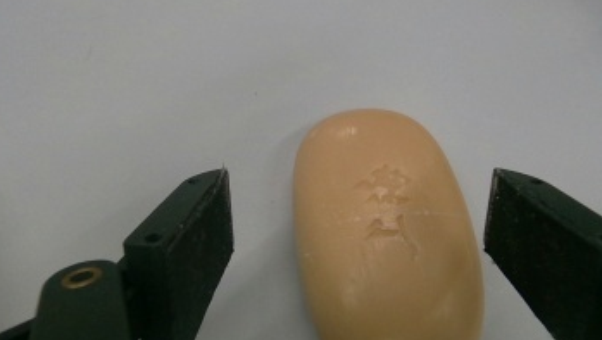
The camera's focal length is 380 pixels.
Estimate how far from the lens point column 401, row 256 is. Point column 401, row 256 sits about 107 mm away.
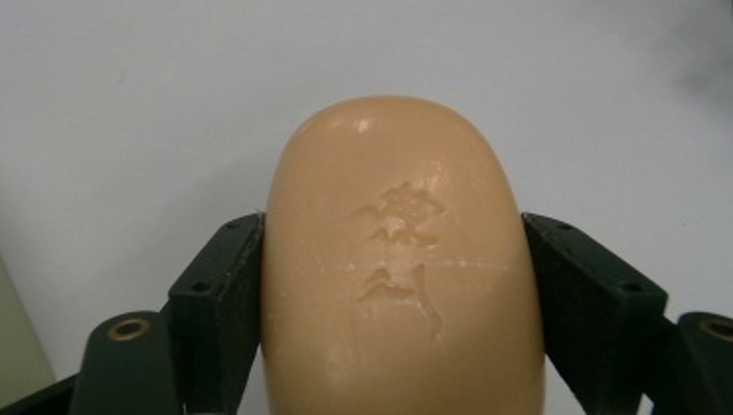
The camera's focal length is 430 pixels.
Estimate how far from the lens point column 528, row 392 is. Point column 528, row 392 sits about 75 mm away.
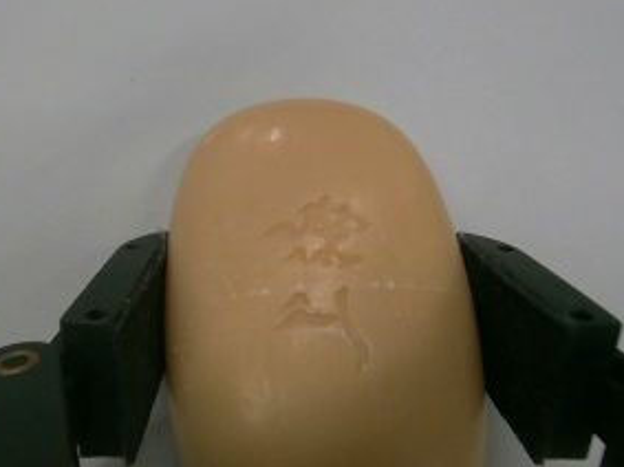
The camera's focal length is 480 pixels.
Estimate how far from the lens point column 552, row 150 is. Point column 552, row 150 sits about 131 mm away.
